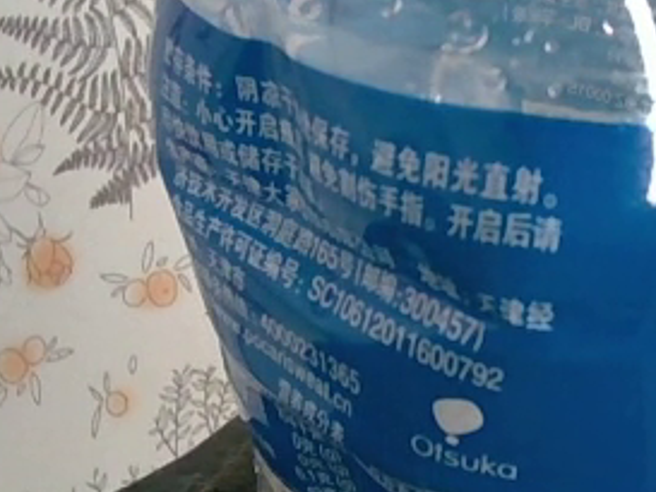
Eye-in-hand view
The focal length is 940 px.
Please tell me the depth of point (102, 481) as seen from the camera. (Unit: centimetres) roughly 34.1 cm
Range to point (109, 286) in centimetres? roughly 35.2 cm
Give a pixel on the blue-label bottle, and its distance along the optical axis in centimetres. (551, 286), 5.6 cm
